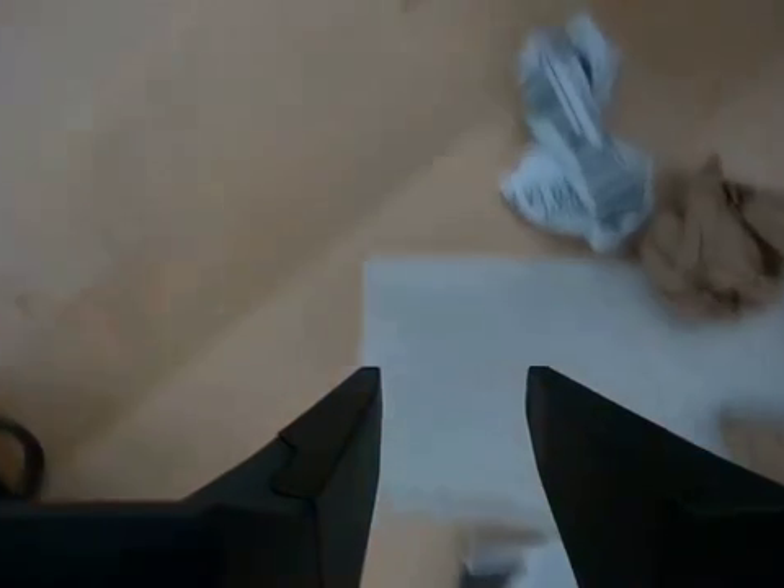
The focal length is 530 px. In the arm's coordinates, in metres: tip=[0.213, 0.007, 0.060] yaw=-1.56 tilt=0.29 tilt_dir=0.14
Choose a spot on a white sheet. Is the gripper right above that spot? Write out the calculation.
White sheet: at (469, 319)
Where the gripper would land: (449, 342)
Gap right in the image ≈ 0.007 m
Gap up in the image ≈ 0.008 m
Image right, in the arm's axes = (cos(yaw), sin(yaw)) = (cos(-1.56), sin(-1.56)) = (0.011, -1.000)
Image up, in the arm's axes = (-sin(yaw), cos(yaw)) = (1.000, 0.011)
Move = gap right · image right + gap up · image up = 0.007 · (0.011, -1.000) + 0.008 · (1.000, 0.011) = (0.008, -0.007) m
Goal = tip + move = (0.213, 0.007) + (0.008, -0.007) = (0.221, 0.000) m
Distance to move = √(0.008² + (-0.007)²) = 0.011 m
Lined up (within 0.02 m)? 0.011 < 0.02, so yes
